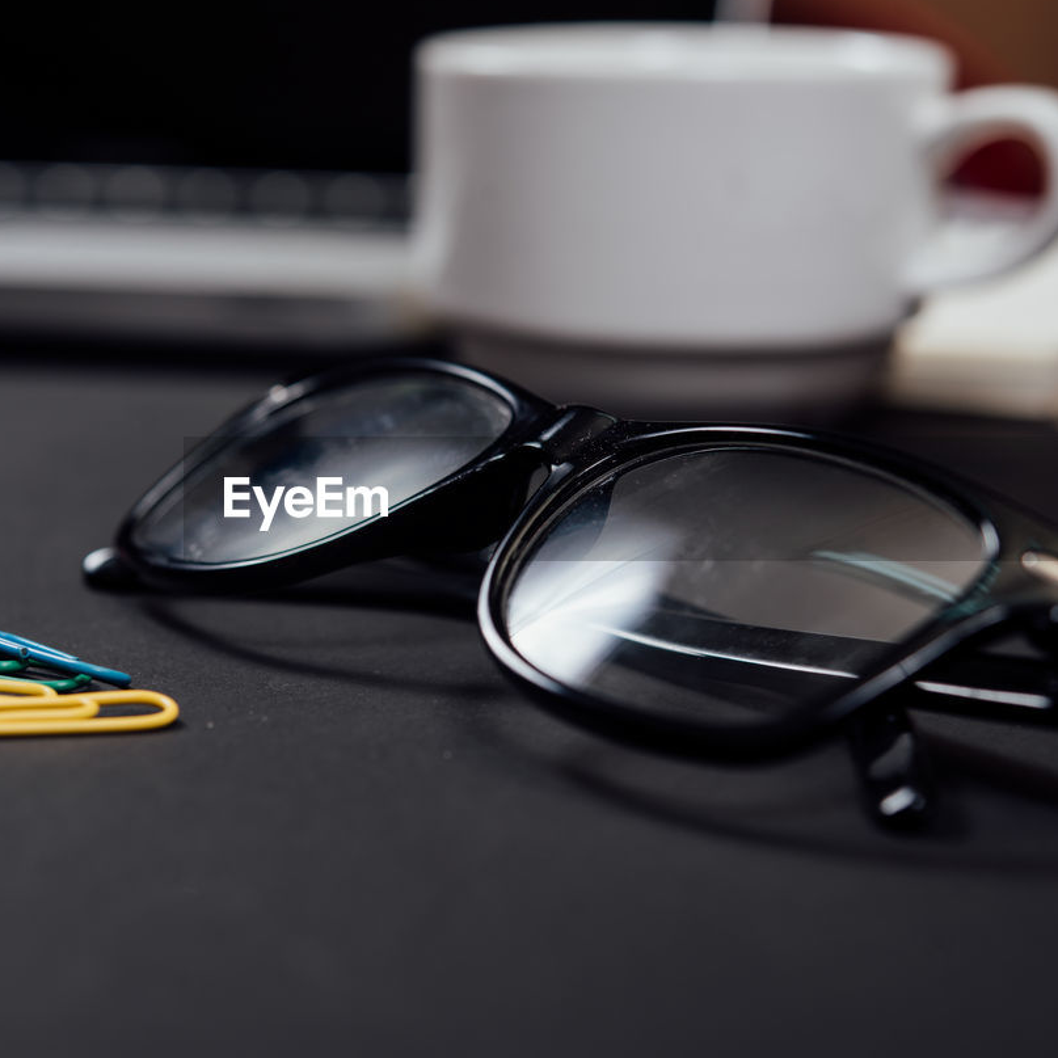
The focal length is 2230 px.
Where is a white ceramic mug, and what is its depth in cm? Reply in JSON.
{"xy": [705, 181], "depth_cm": 31.6}
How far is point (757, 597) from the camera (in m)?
0.24
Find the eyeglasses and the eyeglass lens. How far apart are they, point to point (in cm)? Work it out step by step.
Eyeglasses: pixel (666, 561), depth ~ 24.4 cm
Eyeglass lens: pixel (733, 582), depth ~ 24.3 cm
Offset in the image plane ~ 0.7 cm
Depth offset = 24.4 - 24.3 = 0.1 cm
Straight-line distance = sqrt(offset in the image plane**2 + depth offset**2) = sqrt(0.7**2 + 0.1**2) = 0.7 cm
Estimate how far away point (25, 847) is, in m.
0.20
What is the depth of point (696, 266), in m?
0.32
